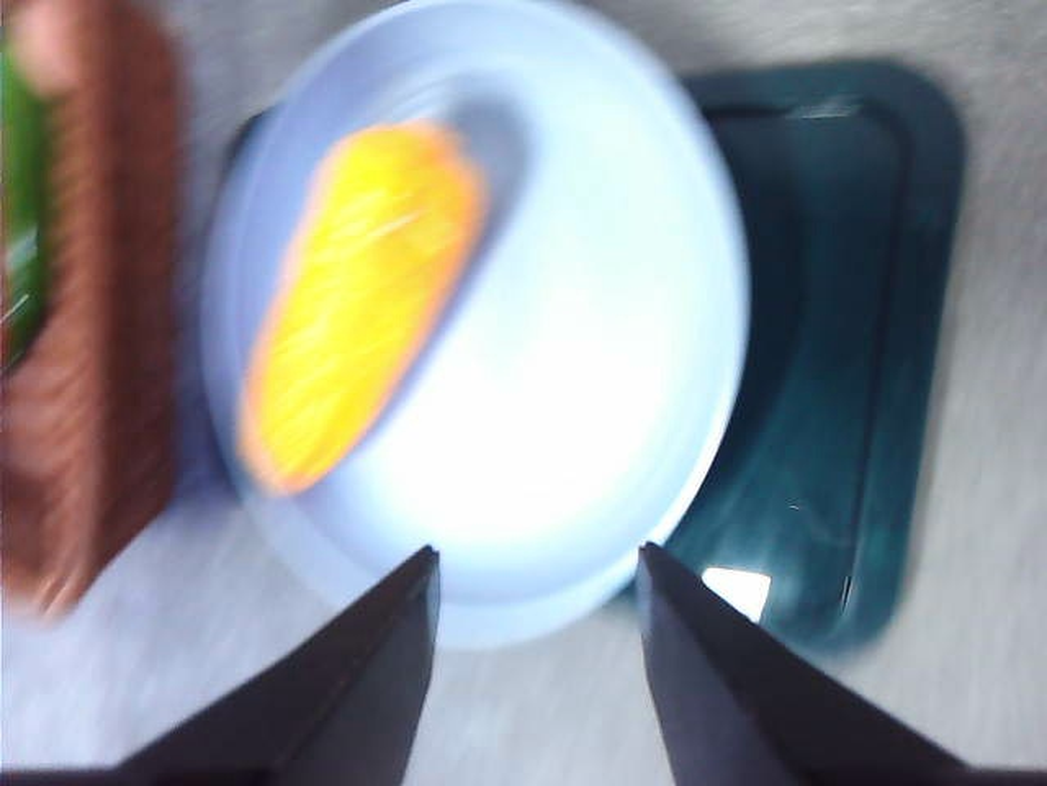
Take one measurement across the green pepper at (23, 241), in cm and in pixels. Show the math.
True size ≈ 12.9 cm
Opposite edges: (23, 79), (23, 352)
Size in the image = 352 - 79 = 273 px
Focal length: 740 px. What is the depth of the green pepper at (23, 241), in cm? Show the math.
Depth = focal length × true size / size in the image = 740 × 12.9 / 273 = 35.0 cm
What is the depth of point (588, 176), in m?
0.228
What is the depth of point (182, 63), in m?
0.336
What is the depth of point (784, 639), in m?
0.208
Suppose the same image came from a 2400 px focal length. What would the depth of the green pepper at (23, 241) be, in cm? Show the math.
Depth = focal length × true size / size in the image = 2400 × 12.9 / 273 = 113.4 cm
